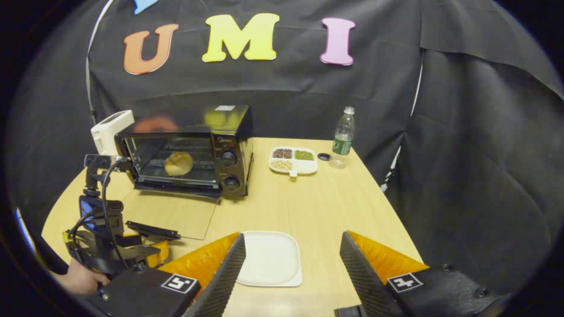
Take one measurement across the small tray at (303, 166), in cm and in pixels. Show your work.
Real span ≈ 15.5 cm
Edges: (269, 160), (317, 164)
Apparent span = √((317 − 269)² + (164 − 160)²) = 48 px
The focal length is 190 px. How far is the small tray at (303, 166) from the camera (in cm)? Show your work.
Depth = focal length × real span ÷ apparent span = 190 × 15.5 ÷ 48 = 61.4 cm
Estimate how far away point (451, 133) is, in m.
0.588
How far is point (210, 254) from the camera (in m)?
0.106
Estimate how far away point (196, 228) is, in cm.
36.5
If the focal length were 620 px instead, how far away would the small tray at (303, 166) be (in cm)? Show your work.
Depth = focal length × real span ÷ apparent span = 620 × 15.5 ÷ 48 = 200.2 cm
